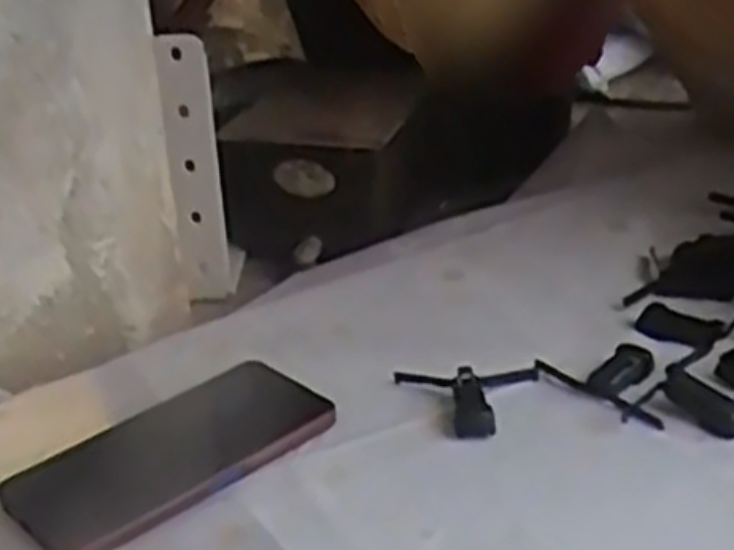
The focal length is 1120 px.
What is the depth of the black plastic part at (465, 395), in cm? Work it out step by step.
Endpoints: (393, 379), (538, 379)
Actual span ~ 7.8 cm
Span in pixels = 538 - 393 = 145 px
Depth = focal length * actual span / span in pixels = 1120 * 7.8 / 145 = 60.2 cm
